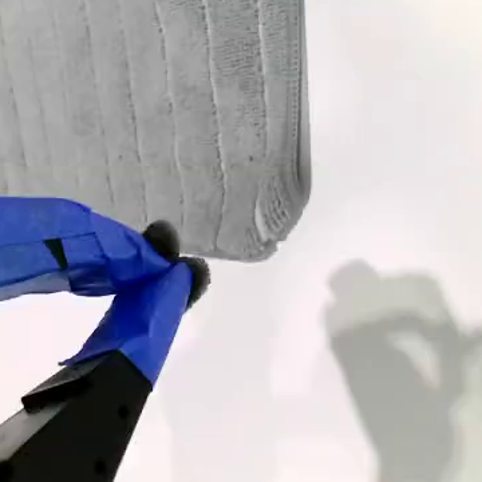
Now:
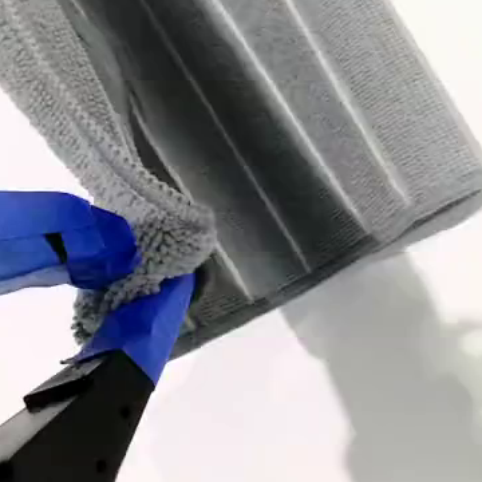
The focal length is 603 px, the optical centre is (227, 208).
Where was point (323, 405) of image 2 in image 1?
[398, 230]
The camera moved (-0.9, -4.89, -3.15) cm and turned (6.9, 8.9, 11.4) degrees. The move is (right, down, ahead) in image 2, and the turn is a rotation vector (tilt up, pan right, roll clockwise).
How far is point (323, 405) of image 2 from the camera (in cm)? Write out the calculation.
In image 1: (398, 230)
Lens distortion: small
With the camera's turn undone = (398, 230) rotated by (-6.9, -8.9, -11.4) degrees = (310, 277)
Parallax in y = 277 - 405 = -128 px
Pixels from centre = 277 - 208 = 69 px
Depth = (focal length · move down - pixels from centre · move ahead) / parallax = (603 · (-4.89) - 69 · (-3.15)) / (-128) = (-2948.67 - (-217.35)) / (-128) = -2731.32 / (-128) = 21.3 cm
